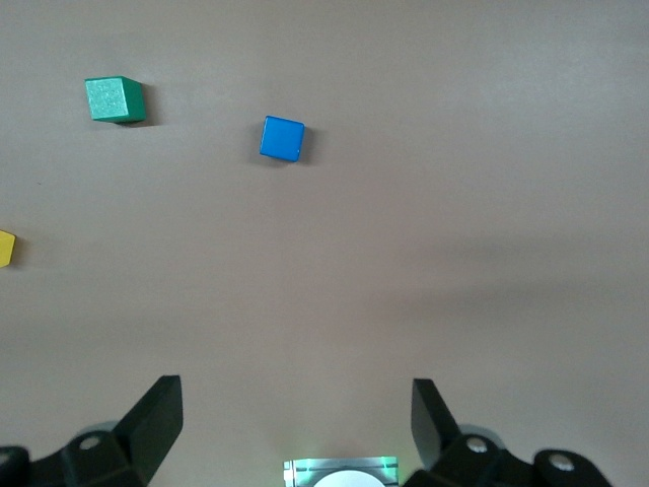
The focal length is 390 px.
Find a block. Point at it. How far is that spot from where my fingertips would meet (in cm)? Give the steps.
Where the fingertips would meet: at (301, 388), depth ~ 16.4 cm
Block: at (116, 100), depth ~ 48.7 cm
Forward = object depth - fingertip depth = 48.7 - 16.4 = 32.3 cm
Right of the fingertips ~ -25.3 cm
Down from the fingertips ~ -24.0 cm
Total distance = sqrt(forward**2 + right**2 + down**2) = sqrt(32.3**2 + (-25.3)**2 + (-24.0)**2) = 47.5 cm
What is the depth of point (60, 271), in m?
0.588
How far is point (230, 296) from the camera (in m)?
0.599
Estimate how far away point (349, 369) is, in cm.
62.7
